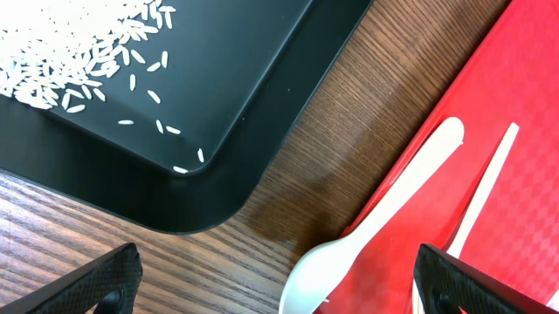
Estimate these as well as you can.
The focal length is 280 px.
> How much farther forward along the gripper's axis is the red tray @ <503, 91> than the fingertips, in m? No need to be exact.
approx. 0.12 m
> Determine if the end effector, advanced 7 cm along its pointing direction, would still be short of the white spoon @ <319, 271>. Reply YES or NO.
NO
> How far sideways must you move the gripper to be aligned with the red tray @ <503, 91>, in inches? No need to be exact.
right by 6 in
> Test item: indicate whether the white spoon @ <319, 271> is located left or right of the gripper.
right
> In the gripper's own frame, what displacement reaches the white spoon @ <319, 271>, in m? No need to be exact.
right by 0.02 m; down by 0.05 m; forward by 0.04 m
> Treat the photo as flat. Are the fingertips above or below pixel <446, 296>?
above
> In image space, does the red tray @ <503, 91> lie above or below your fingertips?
above
